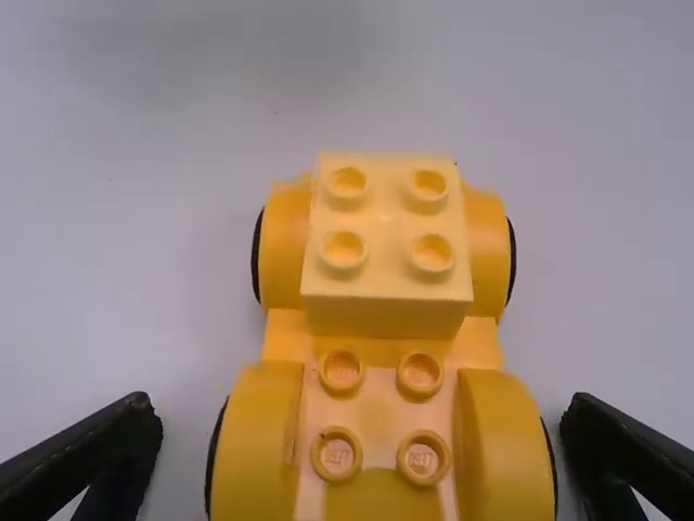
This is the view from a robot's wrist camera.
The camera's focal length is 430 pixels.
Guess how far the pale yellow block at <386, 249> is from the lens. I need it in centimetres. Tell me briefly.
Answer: 8.3 cm.
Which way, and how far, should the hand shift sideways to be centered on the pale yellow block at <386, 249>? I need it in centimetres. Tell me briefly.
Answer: 0.5 cm right, roughly.
